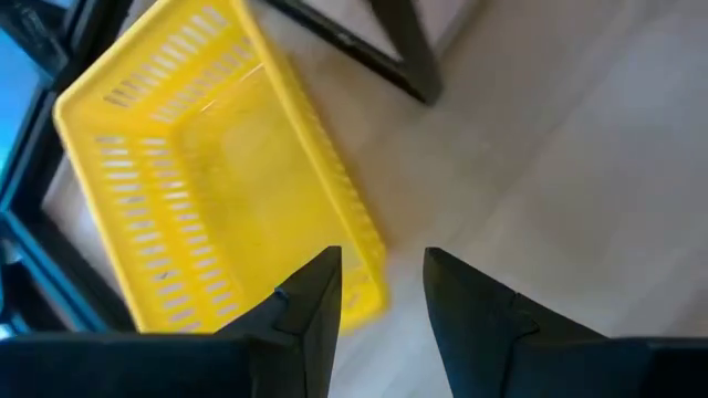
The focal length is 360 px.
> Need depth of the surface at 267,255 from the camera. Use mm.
202 millimeters
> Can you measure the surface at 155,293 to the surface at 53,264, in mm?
129 millimeters
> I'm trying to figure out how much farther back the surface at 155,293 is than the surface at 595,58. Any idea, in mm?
27 millimeters
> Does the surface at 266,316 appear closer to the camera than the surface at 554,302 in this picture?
yep
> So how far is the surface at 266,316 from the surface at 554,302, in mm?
139 millimeters
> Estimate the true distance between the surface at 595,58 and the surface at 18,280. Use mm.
393 millimeters
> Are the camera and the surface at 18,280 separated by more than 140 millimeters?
yep
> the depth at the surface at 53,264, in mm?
242 millimeters
